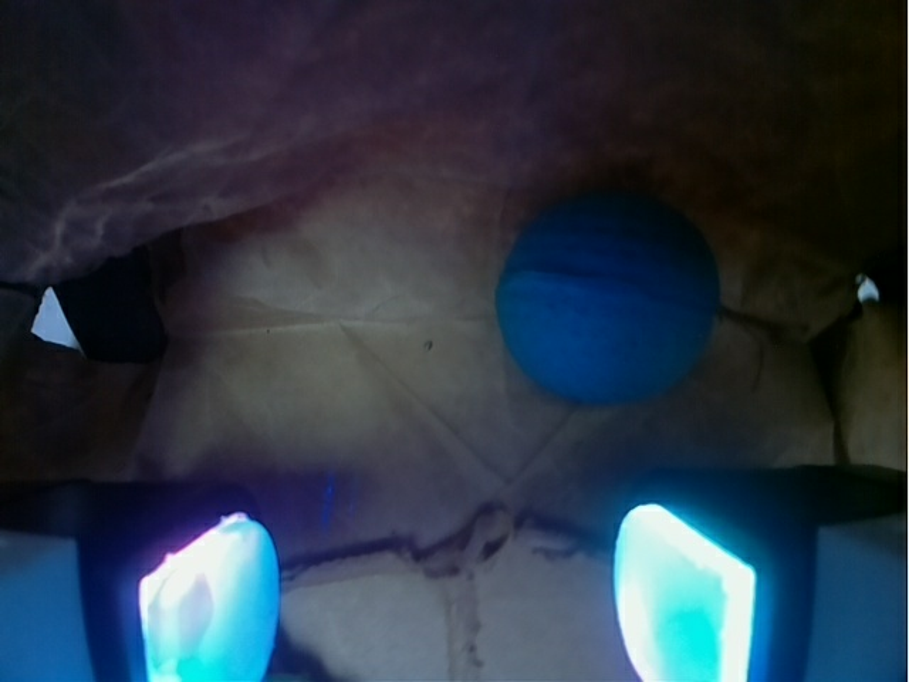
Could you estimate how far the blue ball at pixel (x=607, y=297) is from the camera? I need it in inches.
Approximately 3.1 inches
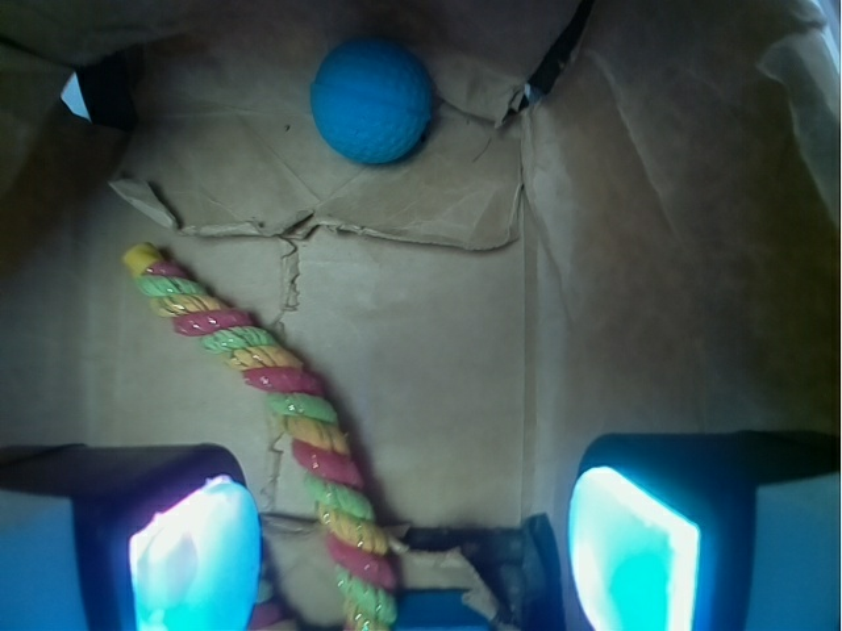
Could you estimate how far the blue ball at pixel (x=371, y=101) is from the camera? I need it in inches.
Approximately 5.4 inches
